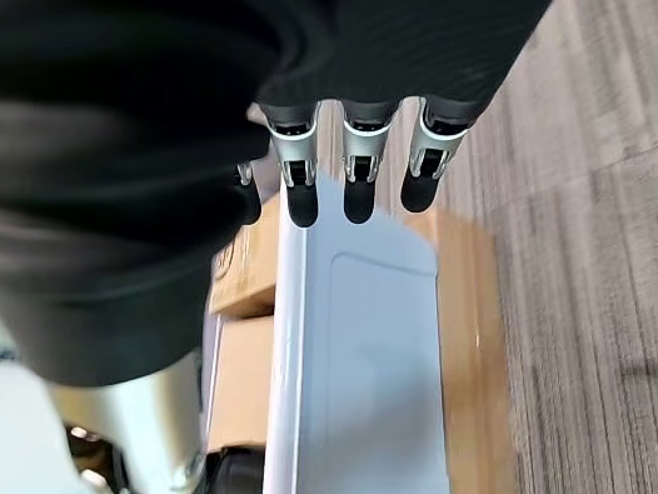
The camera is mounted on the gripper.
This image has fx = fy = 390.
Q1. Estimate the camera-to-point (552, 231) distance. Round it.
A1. Around 64 centimetres

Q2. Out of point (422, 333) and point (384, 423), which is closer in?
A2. Point (384, 423)

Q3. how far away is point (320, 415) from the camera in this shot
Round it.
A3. Around 30 centimetres

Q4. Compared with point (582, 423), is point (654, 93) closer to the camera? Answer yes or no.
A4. No

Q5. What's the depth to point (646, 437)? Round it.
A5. Around 48 centimetres

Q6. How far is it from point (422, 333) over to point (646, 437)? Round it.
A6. Around 34 centimetres

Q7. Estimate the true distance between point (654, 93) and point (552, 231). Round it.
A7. Around 25 centimetres

